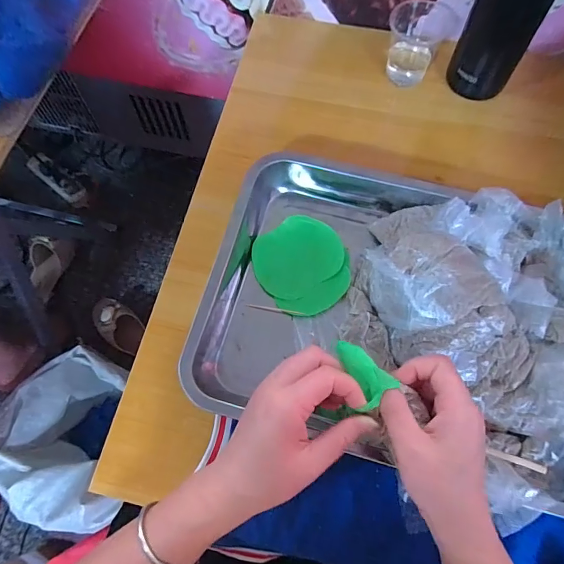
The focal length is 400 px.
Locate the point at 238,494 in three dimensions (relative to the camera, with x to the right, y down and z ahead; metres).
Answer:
(-0.027, 0.136, 0.246)

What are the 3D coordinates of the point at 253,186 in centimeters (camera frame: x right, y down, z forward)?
(-2.9, -9.5, 41.4)

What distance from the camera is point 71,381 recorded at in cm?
74.2

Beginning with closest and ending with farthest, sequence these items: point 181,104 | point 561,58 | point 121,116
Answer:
point 561,58 < point 181,104 < point 121,116

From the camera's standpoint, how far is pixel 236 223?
39.5cm

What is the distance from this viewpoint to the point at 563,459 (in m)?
0.320

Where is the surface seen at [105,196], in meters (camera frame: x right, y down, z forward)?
(-0.452, -0.216, 1.044)

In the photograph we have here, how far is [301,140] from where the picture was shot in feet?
2.466

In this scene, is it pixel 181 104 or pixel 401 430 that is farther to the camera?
pixel 181 104

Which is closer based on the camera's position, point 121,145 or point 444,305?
point 444,305

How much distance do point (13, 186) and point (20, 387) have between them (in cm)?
61.5

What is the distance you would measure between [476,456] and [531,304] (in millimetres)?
161

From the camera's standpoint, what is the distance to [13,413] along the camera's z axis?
69.1cm

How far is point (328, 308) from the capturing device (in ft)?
1.286

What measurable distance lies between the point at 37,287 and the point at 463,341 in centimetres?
93.7

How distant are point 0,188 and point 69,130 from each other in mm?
236

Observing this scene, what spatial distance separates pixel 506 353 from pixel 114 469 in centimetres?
35.4

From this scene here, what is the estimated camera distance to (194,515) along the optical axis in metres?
0.249

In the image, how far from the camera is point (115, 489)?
1.111 ft

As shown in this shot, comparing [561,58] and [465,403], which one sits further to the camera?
[561,58]

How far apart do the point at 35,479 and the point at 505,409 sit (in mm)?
710

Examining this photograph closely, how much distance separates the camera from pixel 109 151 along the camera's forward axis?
1187 millimetres

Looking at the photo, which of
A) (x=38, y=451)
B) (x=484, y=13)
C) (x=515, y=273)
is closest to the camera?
(x=515, y=273)
